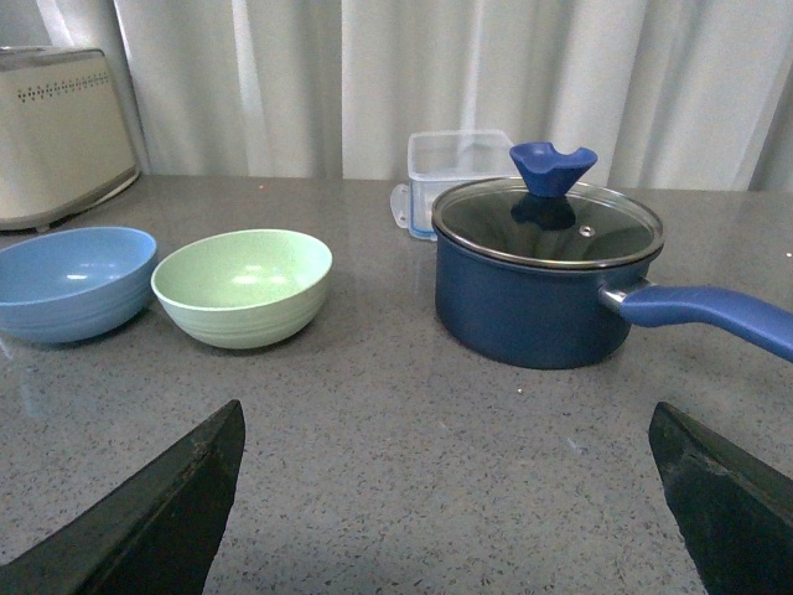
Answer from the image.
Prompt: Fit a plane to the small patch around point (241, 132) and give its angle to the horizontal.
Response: Around 86°.

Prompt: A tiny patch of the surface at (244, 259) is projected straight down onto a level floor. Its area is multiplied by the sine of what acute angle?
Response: Around 18°.

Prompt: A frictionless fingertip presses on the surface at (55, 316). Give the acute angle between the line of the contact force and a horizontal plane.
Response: Around 16°.

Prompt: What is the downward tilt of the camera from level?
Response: Around 30°.

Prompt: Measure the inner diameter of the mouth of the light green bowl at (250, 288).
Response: Around 12 centimetres.

